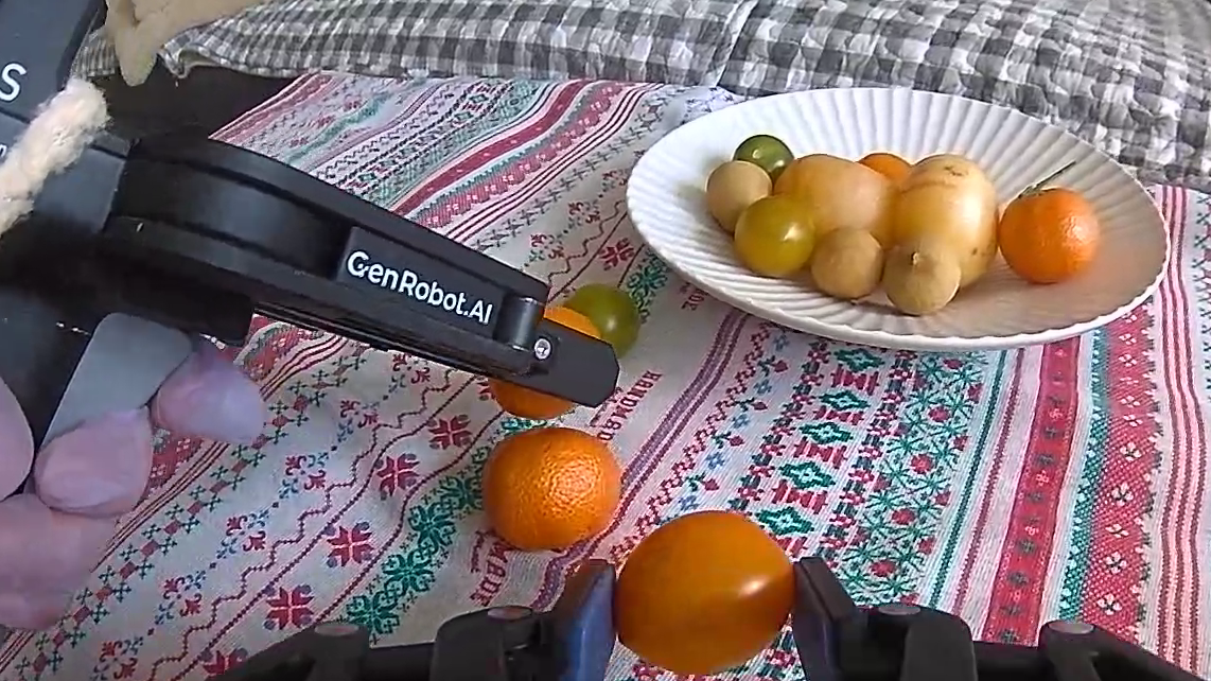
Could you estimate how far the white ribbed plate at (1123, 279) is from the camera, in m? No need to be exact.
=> 0.24 metres.
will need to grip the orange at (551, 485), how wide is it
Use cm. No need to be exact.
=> 4 centimetres.
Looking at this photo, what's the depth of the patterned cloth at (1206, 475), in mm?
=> 209 millimetres.
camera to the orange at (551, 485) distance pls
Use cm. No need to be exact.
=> 20 centimetres.
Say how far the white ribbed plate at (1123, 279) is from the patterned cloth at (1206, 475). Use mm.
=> 74 millimetres.
